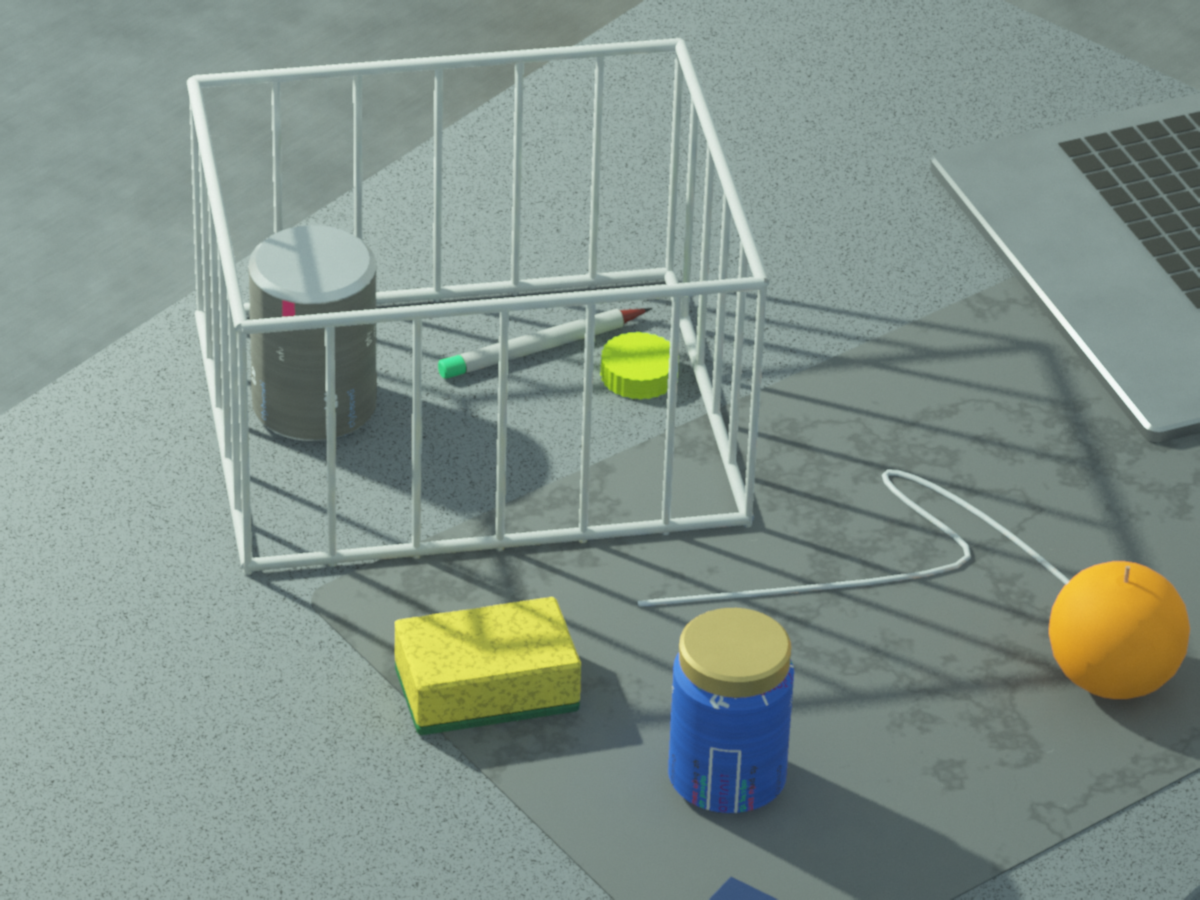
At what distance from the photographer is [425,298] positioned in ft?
9.119

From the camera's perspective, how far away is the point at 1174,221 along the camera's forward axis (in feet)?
9.351

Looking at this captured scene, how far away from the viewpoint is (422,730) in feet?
8.121

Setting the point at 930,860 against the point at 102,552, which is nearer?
the point at 930,860

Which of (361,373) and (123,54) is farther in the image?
(123,54)

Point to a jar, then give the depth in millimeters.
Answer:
(731, 711), 2384 millimeters

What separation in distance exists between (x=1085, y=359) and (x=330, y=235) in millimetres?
468

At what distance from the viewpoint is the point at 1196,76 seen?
13.706ft

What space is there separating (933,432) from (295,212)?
4.493ft

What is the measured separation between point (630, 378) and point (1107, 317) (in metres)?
0.302

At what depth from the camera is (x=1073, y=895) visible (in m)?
2.399

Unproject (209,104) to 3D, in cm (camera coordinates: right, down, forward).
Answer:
(-35.3, -31.2, 409.6)

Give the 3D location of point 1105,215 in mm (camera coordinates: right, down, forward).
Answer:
(318, -148, 2855)

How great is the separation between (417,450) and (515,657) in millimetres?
143

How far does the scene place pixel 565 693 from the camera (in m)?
2.485

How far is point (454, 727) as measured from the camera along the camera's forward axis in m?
2.480

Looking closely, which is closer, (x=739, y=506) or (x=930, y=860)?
(x=930, y=860)

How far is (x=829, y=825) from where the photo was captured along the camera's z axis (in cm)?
243.3

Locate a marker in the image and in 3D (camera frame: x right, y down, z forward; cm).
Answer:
(536, 342), at (-3.8, -6.5, 274.0)
